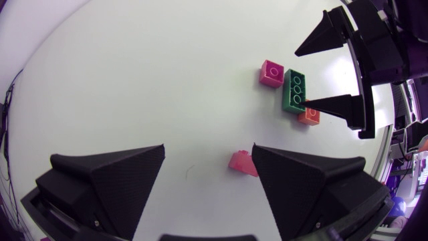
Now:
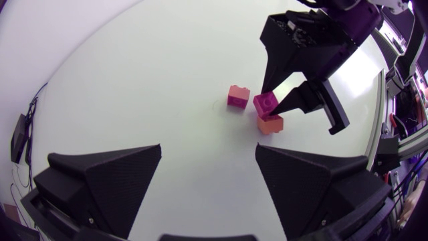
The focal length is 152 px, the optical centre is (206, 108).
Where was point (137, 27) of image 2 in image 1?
[114, 16]
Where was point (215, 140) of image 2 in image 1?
[183, 212]
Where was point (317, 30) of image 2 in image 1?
moved
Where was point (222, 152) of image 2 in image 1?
[189, 225]
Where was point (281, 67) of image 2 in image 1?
moved
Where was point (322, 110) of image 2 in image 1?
hidden
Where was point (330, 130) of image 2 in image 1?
moved
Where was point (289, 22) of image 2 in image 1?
moved
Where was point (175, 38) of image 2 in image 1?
[154, 44]
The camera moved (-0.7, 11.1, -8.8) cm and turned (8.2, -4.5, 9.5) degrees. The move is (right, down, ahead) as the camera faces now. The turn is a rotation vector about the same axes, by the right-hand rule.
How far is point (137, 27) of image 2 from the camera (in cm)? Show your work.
Same point in image 1: (114, 16)
Lens distortion: too large to triangulate
Depth by eye ≈ 37.9 cm
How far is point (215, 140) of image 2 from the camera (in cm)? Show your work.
Same point in image 1: (183, 212)
Lens distortion: too large to triangulate
Depth by eye ≈ 23.1 cm
